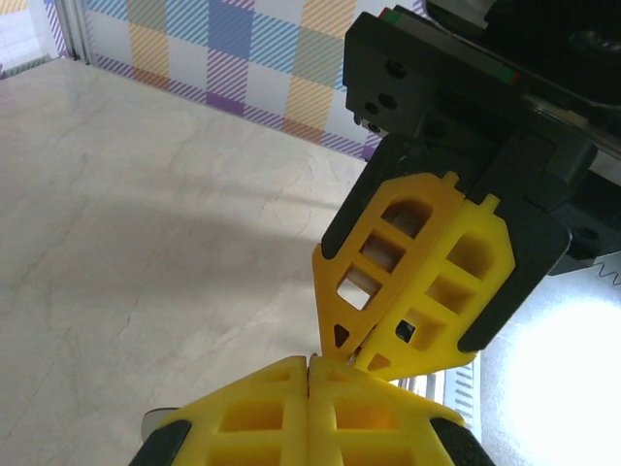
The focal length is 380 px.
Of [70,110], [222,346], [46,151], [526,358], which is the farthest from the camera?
[70,110]

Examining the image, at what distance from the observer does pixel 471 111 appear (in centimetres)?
10.0

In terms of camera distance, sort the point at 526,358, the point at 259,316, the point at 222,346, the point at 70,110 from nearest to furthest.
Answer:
1. the point at 222,346
2. the point at 259,316
3. the point at 526,358
4. the point at 70,110

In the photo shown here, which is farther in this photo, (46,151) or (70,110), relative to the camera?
(70,110)

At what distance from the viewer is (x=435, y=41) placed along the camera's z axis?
0.340 ft

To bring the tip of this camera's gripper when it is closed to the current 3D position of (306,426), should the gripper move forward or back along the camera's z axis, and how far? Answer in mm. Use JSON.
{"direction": "back", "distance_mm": 30}

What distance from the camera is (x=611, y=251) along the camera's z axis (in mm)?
118

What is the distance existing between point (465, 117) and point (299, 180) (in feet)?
1.71

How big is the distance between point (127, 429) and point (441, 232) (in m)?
0.34

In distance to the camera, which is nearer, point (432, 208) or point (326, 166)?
point (432, 208)

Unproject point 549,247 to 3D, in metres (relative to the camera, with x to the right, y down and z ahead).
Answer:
(0.060, 0.003, 0.093)

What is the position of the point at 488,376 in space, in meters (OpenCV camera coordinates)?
(0.208, 0.161, 0.428)

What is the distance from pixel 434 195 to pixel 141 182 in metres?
0.52

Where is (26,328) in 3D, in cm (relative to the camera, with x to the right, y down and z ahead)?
(-27.0, 9.1, 36.5)

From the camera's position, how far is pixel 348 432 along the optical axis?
0.200 ft

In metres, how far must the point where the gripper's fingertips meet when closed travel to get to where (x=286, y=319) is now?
0.34

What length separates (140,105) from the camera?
68.4 centimetres

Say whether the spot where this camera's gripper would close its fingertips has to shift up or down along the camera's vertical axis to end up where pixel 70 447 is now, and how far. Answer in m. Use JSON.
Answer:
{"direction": "down", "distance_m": 0.137}

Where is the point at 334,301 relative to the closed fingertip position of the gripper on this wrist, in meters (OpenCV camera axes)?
(0.007, -0.017, 0.012)

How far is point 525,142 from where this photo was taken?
9.4 centimetres

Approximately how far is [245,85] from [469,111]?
738 mm

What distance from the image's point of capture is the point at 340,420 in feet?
0.23

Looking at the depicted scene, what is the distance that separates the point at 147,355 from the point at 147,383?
0.03 meters

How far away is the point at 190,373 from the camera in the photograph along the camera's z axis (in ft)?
1.20

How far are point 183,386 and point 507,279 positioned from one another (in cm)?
33.6

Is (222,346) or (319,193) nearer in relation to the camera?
(222,346)

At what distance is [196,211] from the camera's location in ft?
1.72
